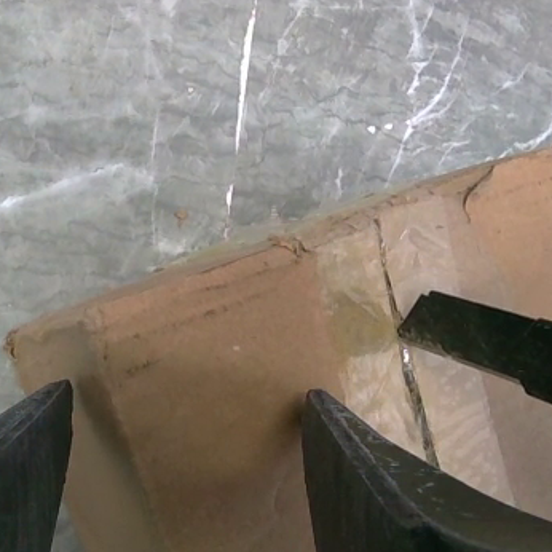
Operator: Based on this wrist cam shot, is the red-and-black box cutter at (549, 362) left of where the TCP is now? Yes or no?
Robot: No.
Operator: By how much should the gripper move forward to bring its tips level with the red-and-black box cutter at (549, 362)?
Robot: Approx. 0.014 m.
